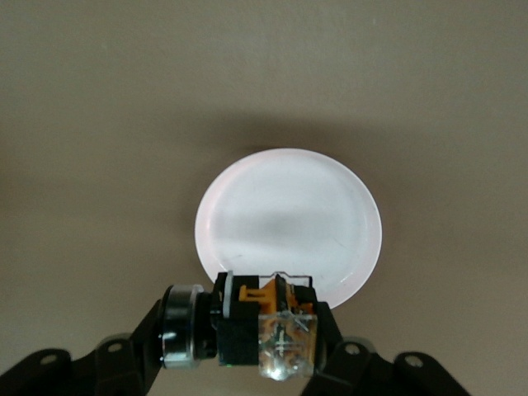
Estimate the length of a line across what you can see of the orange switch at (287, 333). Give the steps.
Real span: about 4.0 cm
Edge pixels: (271, 280), (301, 376)
Span in pixels = sqrt((301 - 271)^2 + (376 - 280)^2) = 101 px
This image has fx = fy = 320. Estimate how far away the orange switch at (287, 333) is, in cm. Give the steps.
Distance = focal length * real span / span in pixels = 320 * 4.0 / 101 = 12.7 cm
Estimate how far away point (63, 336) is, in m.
0.408
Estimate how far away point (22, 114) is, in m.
0.318
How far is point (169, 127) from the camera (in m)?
0.310
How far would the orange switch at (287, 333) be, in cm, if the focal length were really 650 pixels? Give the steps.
Distance = focal length * real span / span in pixels = 650 * 4.0 / 101 = 25.7 cm
